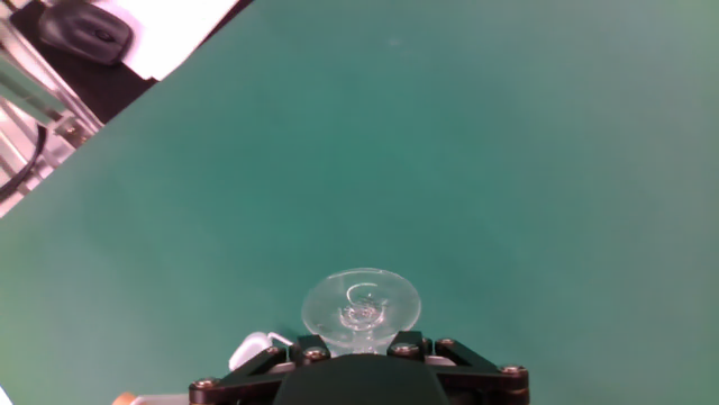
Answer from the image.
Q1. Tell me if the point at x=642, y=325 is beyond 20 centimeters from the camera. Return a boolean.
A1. True

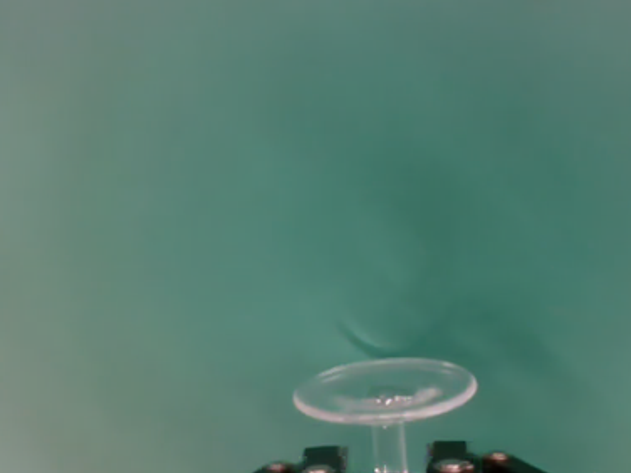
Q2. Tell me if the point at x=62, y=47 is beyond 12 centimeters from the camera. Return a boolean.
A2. True

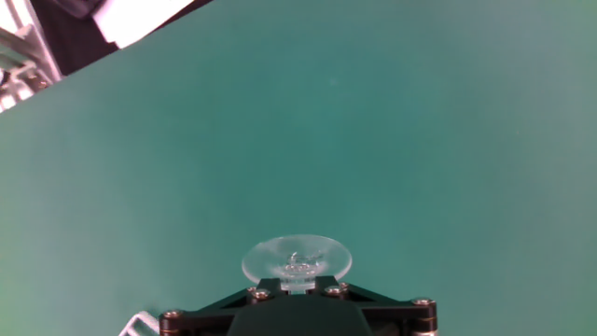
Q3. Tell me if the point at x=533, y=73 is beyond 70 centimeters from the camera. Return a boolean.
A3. False

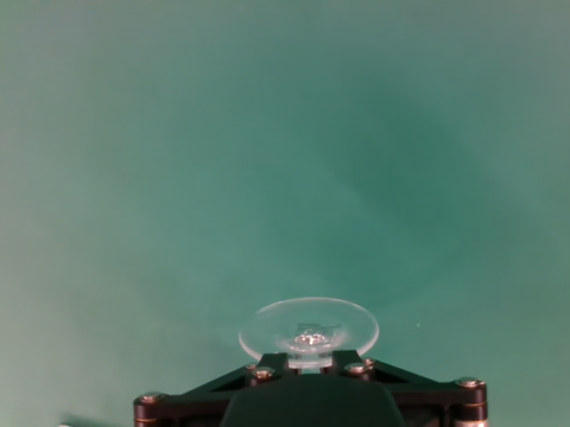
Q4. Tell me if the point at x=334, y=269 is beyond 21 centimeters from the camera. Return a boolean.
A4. True

